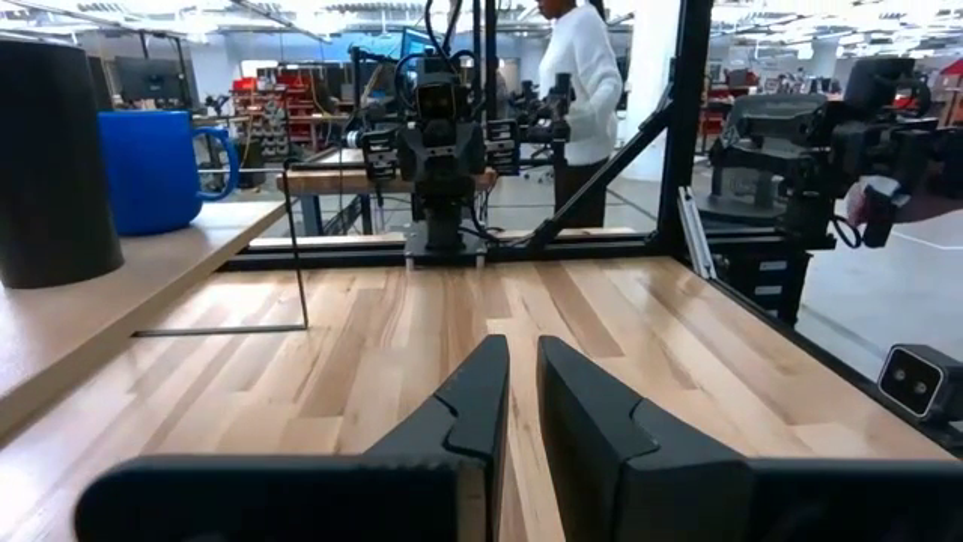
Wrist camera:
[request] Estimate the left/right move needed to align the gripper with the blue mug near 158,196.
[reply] Estimate: 27.0 centimeters to the left.
